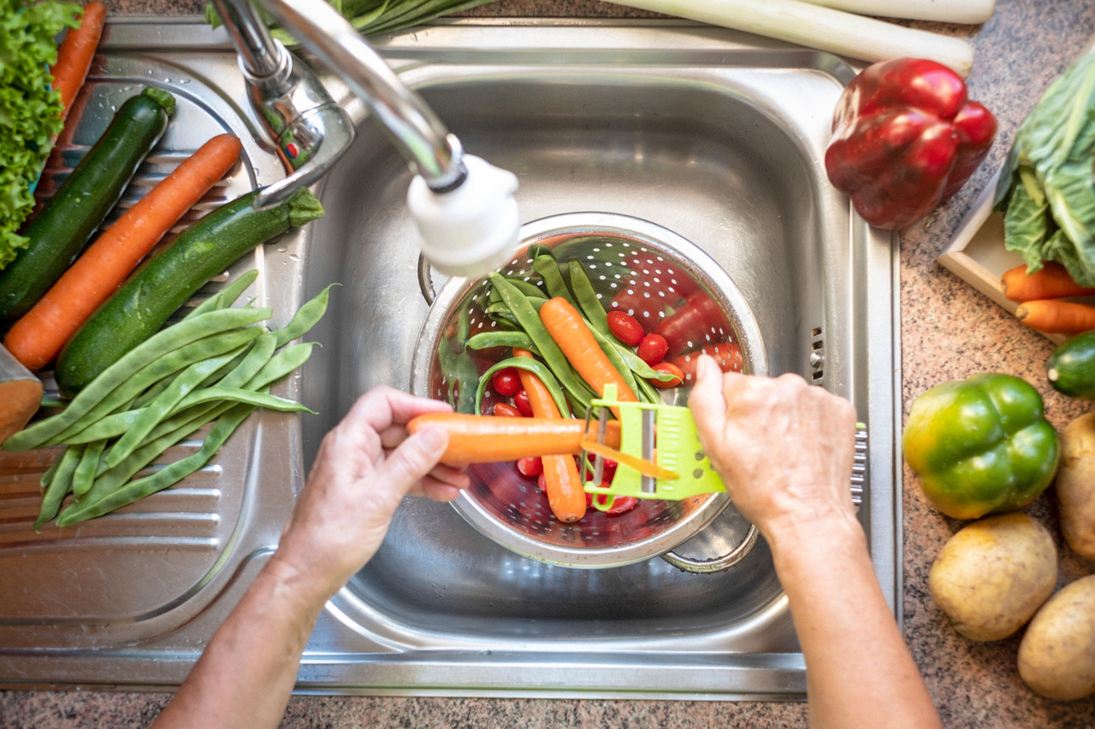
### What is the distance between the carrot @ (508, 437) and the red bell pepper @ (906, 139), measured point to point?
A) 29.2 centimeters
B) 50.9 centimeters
A

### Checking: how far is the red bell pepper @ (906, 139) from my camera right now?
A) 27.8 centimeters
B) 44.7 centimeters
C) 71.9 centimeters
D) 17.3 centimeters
B

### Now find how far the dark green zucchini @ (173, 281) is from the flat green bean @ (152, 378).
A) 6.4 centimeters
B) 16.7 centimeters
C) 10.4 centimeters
A

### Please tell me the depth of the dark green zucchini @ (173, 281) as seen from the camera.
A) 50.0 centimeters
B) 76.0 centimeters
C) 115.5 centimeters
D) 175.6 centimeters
A

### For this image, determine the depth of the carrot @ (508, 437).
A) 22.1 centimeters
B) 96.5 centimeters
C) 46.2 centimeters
C

